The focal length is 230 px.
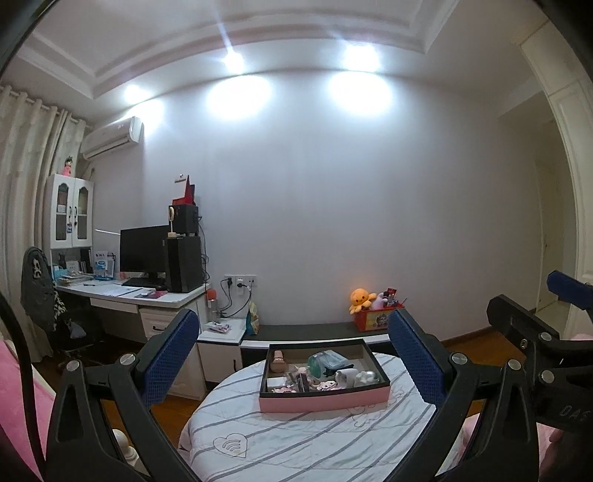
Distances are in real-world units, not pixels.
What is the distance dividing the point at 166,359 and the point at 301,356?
1.956 ft

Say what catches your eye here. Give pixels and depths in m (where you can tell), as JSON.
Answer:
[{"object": "striped white cover", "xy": [297, 437], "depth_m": 0.305}, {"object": "low dark bench", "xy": [315, 330], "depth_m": 1.520}, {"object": "teal packet", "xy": [326, 360], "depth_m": 0.543}, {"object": "chair", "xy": [40, 293]}, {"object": "red toy box", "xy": [373, 318], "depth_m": 1.414}]

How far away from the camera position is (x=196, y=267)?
1.496 metres

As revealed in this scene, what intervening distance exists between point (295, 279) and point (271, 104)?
1414 mm

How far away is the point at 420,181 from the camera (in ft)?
5.234

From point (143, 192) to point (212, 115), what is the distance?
2.923 ft

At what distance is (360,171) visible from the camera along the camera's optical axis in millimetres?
1609

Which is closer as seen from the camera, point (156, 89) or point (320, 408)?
point (320, 408)

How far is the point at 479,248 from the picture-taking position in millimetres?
1582

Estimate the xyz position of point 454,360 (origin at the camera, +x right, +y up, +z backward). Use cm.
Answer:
(6.3, -4.5, -6.3)

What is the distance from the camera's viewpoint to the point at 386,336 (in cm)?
130.8

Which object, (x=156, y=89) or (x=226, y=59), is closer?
(x=226, y=59)

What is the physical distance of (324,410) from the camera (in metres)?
0.380

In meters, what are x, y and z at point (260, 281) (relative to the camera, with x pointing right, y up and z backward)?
(-0.222, -0.275, -1.643)

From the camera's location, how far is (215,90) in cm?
163.9

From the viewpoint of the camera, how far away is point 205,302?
1.496m

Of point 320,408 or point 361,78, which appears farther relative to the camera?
point 361,78

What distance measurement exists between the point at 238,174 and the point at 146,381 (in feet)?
5.610
